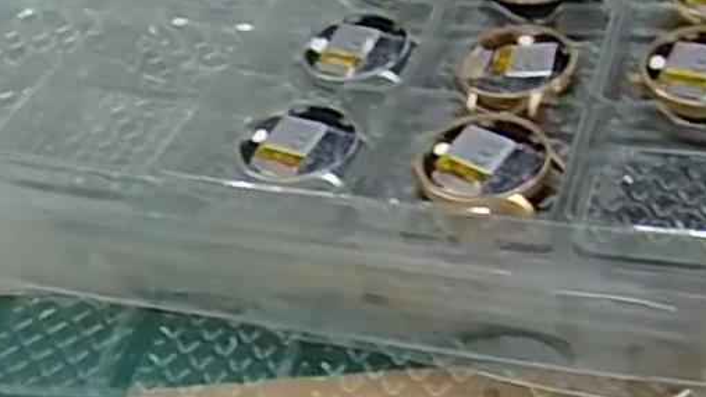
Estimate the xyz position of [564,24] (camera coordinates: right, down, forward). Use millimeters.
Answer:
(82, -68, 356)

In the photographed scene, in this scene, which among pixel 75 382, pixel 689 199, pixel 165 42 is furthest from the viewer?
pixel 165 42

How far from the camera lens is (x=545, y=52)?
1.133ft

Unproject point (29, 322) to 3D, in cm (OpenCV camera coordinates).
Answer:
(-13.3, 5.1, 39.2)

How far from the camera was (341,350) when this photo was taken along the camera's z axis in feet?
1.142

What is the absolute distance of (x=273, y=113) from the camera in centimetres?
34.8

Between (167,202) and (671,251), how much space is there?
0.173m

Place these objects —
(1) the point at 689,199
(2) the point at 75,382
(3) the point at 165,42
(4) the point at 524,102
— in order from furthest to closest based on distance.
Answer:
(3) the point at 165,42
(2) the point at 75,382
(4) the point at 524,102
(1) the point at 689,199

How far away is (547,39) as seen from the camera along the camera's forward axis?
1.151 ft

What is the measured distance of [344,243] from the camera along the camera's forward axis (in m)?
0.312

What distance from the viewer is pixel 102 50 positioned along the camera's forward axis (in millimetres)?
405

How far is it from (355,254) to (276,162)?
1.77 inches

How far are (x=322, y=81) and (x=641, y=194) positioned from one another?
0.131 meters

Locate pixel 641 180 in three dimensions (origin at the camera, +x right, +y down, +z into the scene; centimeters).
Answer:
(9.4, -0.6, 29.6)

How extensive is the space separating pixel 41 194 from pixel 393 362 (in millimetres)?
148

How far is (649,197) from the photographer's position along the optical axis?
0.291 m

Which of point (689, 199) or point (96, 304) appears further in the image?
point (96, 304)

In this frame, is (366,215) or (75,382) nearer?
(366,215)

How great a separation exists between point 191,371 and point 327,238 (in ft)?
0.280

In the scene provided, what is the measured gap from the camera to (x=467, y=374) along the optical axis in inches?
13.00

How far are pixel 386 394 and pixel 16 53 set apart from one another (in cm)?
22.5

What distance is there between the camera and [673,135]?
308 millimetres

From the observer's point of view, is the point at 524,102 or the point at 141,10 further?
the point at 141,10
